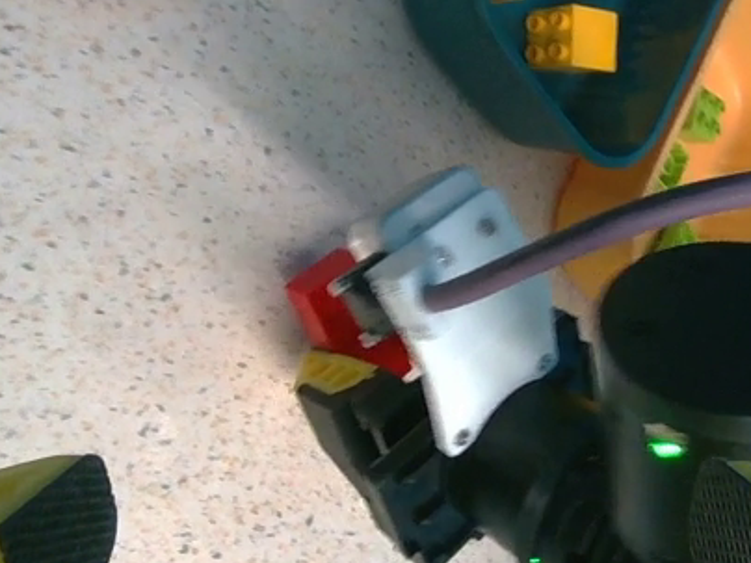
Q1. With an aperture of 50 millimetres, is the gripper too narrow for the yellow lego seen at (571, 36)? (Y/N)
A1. N

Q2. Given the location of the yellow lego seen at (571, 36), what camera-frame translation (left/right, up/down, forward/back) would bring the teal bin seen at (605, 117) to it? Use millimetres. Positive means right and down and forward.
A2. -23, -39, -20

